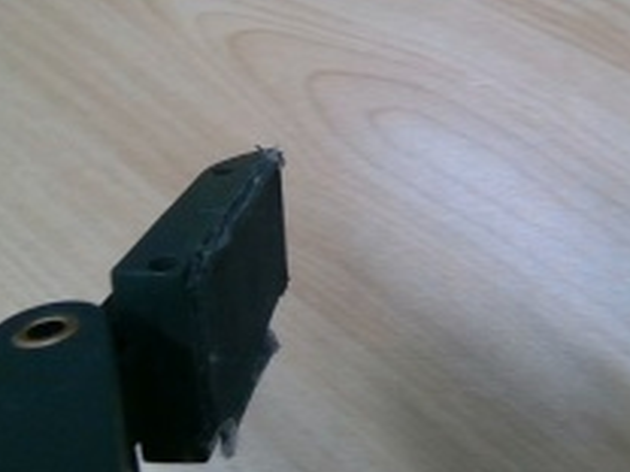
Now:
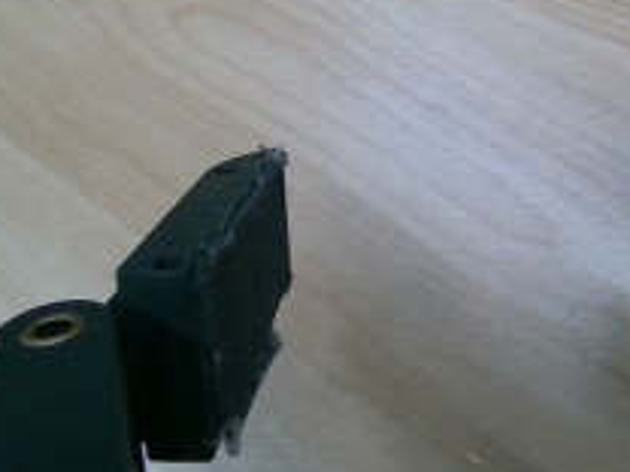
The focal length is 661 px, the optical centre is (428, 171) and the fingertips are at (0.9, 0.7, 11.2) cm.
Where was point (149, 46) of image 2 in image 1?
[348, 145]
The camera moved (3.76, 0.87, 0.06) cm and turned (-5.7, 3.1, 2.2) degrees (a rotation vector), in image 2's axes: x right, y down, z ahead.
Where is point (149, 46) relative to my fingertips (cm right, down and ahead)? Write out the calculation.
Same point in image 1: (348, 145)
Lens distortion: small
With the camera's turn undone = (348, 145) rotated by (5.7, -3.1, -2.2) degrees = (308, 82)
Parallax in x = 308 − 149 = 159 px
Pixels from centre = 308 − 428 = -120 px
Depth = (focal length × move right − pixels from centre × move ahead) / parallax = (661 × 3.76 − (-120) × 0.06) / 159 = (2485.36 − (-7.2)) / 159 = 2492.56 / 159 = 15.7 cm
Right of the camera = (x − centre x) × depth / focal length = (149 − 428) × 15.7 / 661 = -6.6 cm
Down from the camera = (y − centre y) × depth / focal length = (46 − 171) × 15.7 / 661 = -3.0 cm
From the fingertips = (right, down, depth) − fingertips = (-6.6, -3.0, 15.7) − (0.9, 0.7, 11.2) = (-7.5, -3.7, 4.5) cm
Between the fingers? no
